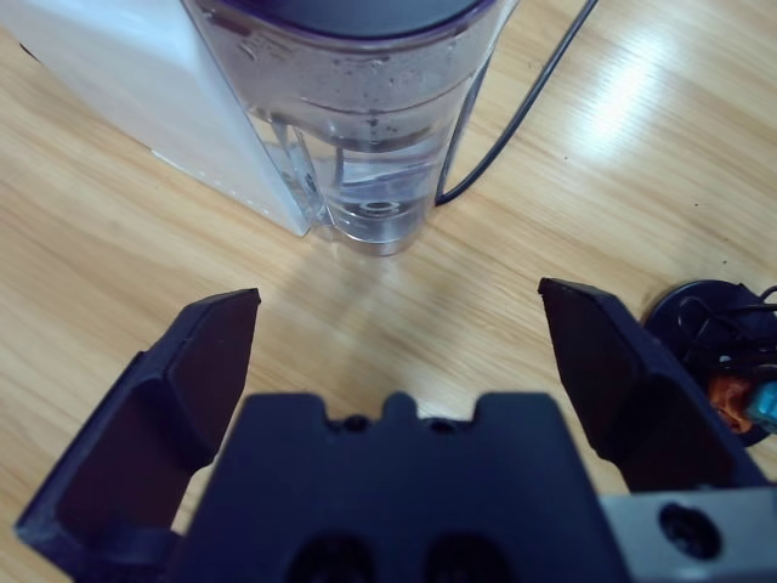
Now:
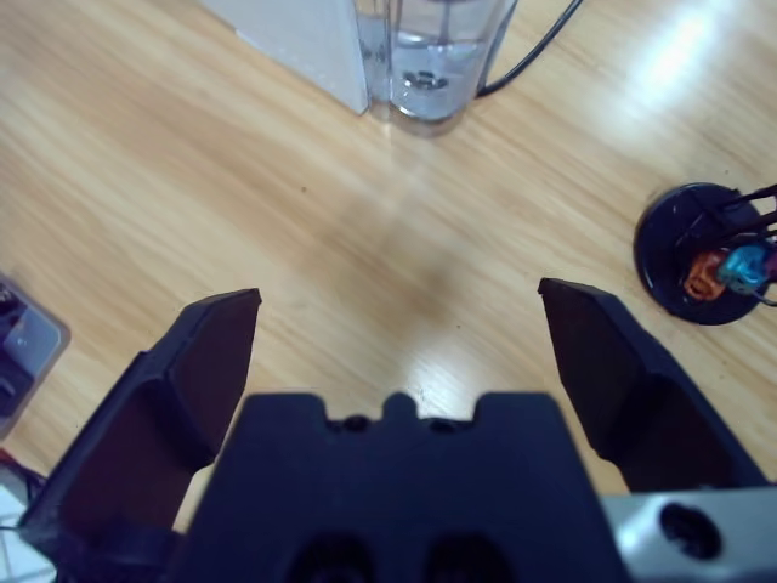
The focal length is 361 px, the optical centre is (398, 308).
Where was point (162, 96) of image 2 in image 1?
[66, 231]
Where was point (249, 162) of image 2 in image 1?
[171, 301]
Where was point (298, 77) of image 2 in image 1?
[227, 197]
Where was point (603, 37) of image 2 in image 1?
[567, 125]
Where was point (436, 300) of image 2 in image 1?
hidden
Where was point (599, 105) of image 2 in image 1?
[571, 201]
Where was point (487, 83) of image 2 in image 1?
[445, 191]
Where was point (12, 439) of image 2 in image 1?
out of view
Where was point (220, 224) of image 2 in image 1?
hidden
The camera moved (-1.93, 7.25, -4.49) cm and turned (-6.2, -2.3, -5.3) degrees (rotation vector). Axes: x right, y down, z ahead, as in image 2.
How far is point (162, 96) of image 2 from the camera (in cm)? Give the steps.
Same point in image 1: (66, 231)
Lens distortion: small
Without the rotation = (66, 231) rotated by (6.2, 2.3, 5.3) degrees = (92, 163)
Parallax in x = 92 - 162 = -70 px
Pixels from centre = 92 - 398 = -306 px
Depth = (focal length · move right - pixels from centre · move ahead) / parallax = (361 · (-1.93) - (-306) · (-4.49)) / (-70) = (-696.73 - 1373.94) / (-70) = -2070.67 / (-70) = 29.6 cm
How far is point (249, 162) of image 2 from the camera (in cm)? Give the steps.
Same point in image 1: (171, 301)
Lens distortion: small
Without the rotation = (171, 301) rotated by (6.2, 2.3, 5.3) degrees = (192, 242)
Parallax in y = 242 - 162 = 80 px
Pixels from centre = 242 - 308 = -66 px
Depth = (focal length · move down - pixels from centre · move ahead) / parallax = (361 · 7.25 - (-66) · (-4.49)) / 80 = (2617.25 - 296.34) / 80 = 2320.91 / 80 = 29.0 cm
